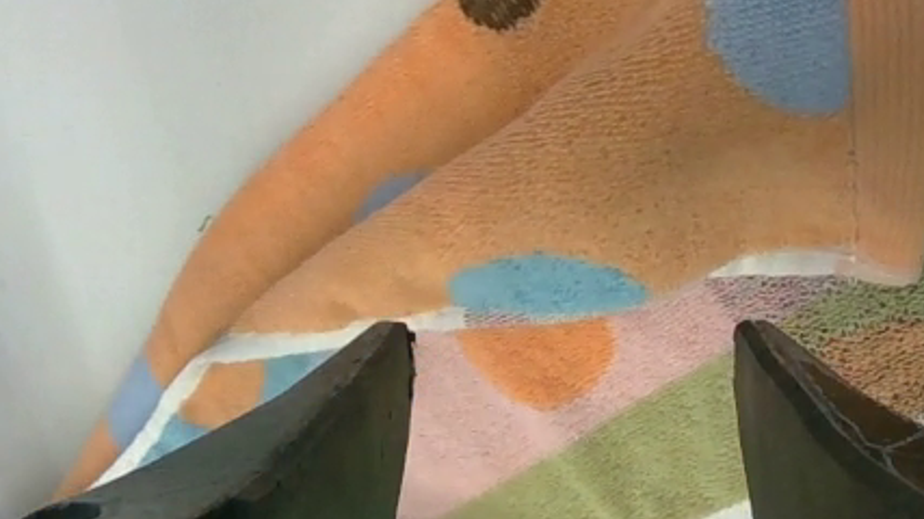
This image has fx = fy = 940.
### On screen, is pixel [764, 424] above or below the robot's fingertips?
below

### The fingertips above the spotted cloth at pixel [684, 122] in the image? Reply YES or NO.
NO

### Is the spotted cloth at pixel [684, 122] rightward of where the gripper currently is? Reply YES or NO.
YES

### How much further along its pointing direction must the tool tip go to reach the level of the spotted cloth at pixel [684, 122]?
0.05 m

